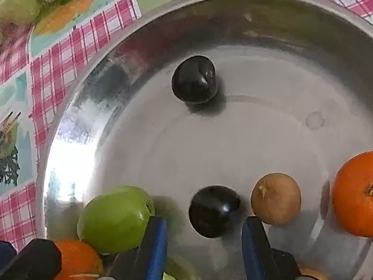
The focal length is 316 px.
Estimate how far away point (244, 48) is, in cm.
18.9
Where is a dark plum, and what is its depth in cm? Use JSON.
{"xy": [214, 210], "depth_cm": 15.3}
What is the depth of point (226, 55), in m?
0.194
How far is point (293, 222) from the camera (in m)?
0.157
